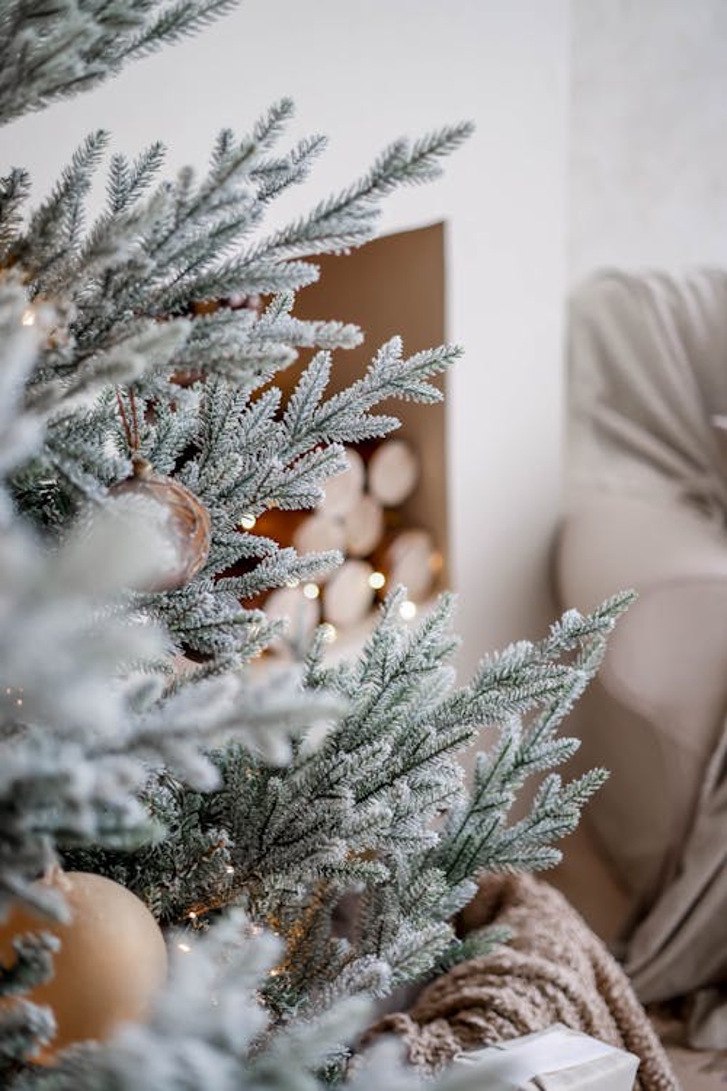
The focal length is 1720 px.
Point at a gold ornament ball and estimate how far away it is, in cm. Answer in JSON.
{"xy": [178, 521], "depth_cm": 96.2}
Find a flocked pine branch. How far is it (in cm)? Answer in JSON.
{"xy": [383, 809], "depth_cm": 102.1}
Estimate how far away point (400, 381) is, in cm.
102.9
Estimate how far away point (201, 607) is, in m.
1.03
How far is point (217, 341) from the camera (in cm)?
94.5
